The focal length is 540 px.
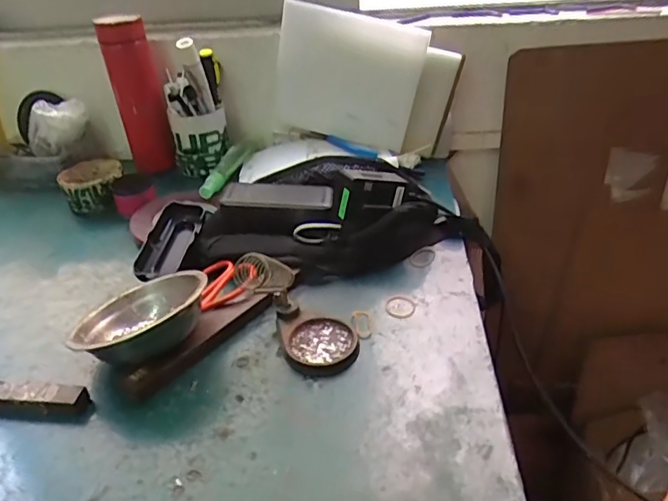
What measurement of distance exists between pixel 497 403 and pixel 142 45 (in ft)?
2.059

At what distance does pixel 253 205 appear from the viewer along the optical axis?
616mm

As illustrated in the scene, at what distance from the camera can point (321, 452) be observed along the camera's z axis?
16.00 inches

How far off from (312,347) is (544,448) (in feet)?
2.297

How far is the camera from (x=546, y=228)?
0.928 m

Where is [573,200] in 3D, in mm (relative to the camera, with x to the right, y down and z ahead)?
(401, -84, 899)

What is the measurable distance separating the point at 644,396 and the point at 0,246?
3.333 ft

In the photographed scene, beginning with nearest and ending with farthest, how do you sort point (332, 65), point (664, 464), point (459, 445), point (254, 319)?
1. point (459, 445)
2. point (254, 319)
3. point (332, 65)
4. point (664, 464)

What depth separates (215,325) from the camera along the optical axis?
20.30 inches

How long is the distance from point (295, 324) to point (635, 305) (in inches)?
25.28

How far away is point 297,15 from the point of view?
2.286 feet

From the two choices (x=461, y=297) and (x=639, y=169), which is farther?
(x=639, y=169)

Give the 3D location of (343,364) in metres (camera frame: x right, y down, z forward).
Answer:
(0.008, 0.101, 0.473)

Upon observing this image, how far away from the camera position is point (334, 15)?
26.12 inches

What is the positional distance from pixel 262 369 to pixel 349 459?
12.0 cm

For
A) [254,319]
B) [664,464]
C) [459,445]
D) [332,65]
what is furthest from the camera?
[664,464]

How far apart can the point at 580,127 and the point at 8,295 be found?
80.3 cm

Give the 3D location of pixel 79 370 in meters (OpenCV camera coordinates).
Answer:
(-0.235, 0.111, 0.494)

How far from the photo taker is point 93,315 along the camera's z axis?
0.503m

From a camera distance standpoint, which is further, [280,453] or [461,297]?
[461,297]

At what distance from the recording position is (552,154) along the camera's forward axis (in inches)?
32.26

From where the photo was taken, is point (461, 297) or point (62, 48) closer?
point (461, 297)

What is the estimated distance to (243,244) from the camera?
23.53 inches
